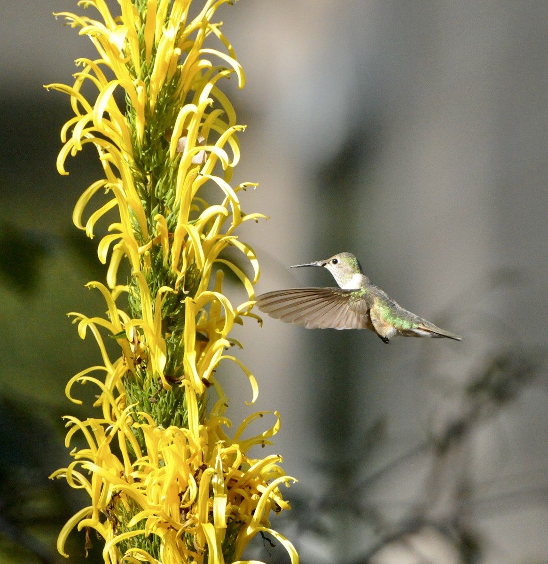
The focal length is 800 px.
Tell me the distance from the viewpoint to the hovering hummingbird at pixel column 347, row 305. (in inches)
13.3
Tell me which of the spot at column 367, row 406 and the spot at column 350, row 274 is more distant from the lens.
spot at column 367, row 406
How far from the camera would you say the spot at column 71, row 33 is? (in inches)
13.9
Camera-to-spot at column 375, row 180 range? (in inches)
16.8
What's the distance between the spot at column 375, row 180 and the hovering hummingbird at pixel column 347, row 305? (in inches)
4.4
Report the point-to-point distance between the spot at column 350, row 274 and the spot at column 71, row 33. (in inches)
6.4
